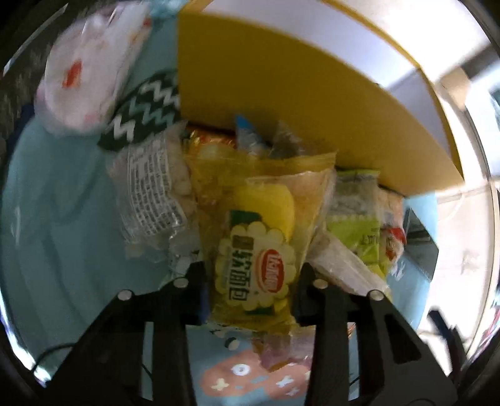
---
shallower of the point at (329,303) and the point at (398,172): The point at (329,303)
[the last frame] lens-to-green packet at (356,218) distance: 16.0 cm
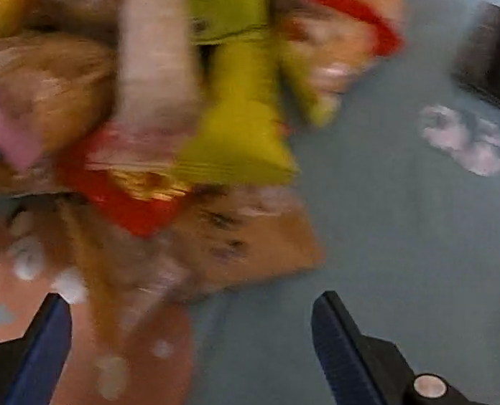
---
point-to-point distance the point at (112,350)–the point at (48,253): 5.6 cm
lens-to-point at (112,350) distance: 16.9 cm
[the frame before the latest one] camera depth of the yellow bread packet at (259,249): 8.3 cm
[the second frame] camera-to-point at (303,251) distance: 17.4 cm
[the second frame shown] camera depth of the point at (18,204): 20.1 cm
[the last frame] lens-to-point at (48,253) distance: 18.8 cm
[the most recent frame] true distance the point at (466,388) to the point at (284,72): 16.6 cm
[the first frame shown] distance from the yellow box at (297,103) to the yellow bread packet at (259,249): 9.1 cm
